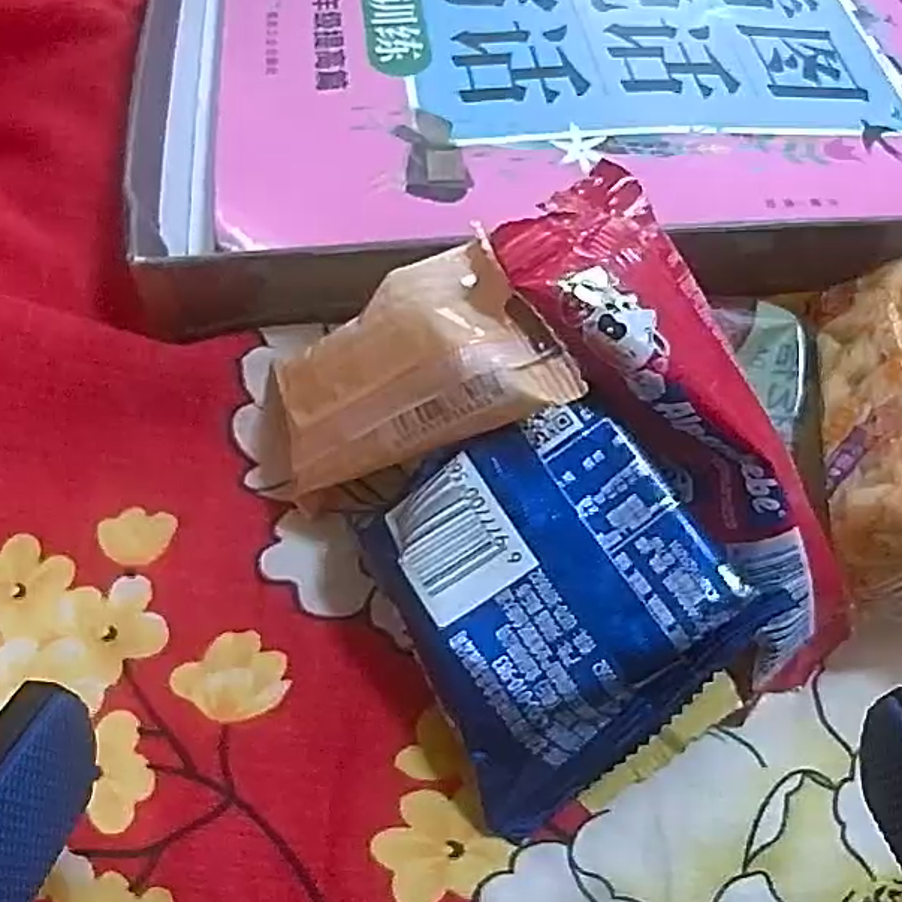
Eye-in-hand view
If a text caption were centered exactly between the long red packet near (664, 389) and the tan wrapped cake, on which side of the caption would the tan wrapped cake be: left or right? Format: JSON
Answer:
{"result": "left"}
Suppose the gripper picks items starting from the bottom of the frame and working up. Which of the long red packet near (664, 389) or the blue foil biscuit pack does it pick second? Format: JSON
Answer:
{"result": "the long red packet"}
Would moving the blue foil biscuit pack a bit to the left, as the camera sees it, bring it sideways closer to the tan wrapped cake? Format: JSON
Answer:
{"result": "yes"}
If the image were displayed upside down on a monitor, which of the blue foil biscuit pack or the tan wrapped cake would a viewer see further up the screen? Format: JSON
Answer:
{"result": "the blue foil biscuit pack"}
